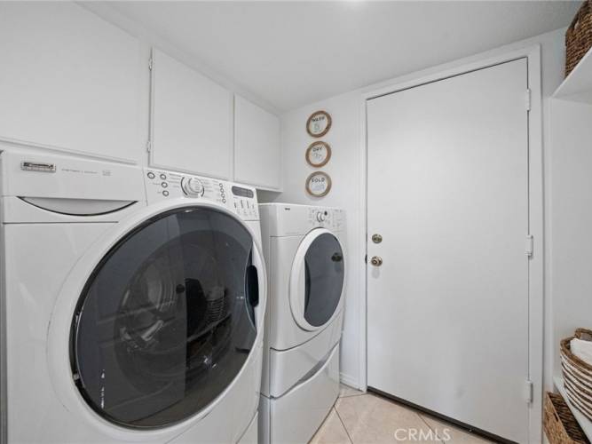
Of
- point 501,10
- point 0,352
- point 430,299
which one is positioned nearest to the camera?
point 0,352

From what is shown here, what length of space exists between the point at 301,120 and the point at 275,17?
0.95 metres

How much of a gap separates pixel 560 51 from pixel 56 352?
2322 millimetres

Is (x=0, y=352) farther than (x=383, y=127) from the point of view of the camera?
No

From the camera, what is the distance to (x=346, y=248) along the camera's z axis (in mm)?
1823

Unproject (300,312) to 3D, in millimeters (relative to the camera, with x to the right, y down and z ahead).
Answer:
(15, 438, 1214)

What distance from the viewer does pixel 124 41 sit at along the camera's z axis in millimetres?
1134

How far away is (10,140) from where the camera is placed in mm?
841

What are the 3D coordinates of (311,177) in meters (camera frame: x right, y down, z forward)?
(0.11, -0.37, 2.06)

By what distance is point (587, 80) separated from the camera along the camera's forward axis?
3.70ft

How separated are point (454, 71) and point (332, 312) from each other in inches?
64.4

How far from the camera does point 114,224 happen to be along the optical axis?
59cm

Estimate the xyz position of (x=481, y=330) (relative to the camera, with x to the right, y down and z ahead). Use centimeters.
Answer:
(104, 62, 148)

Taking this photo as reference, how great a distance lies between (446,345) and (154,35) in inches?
94.5

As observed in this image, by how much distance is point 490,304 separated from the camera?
1461 millimetres

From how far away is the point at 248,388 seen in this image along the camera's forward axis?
36.5 inches

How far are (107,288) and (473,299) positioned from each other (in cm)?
176

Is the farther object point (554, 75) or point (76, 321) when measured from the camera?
point (554, 75)

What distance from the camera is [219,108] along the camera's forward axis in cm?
159

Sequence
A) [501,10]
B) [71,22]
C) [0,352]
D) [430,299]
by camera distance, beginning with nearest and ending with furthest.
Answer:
[0,352]
[71,22]
[501,10]
[430,299]

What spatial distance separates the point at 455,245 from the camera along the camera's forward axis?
1.55 metres

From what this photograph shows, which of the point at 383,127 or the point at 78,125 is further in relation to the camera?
the point at 383,127

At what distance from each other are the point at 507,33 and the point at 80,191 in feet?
6.56
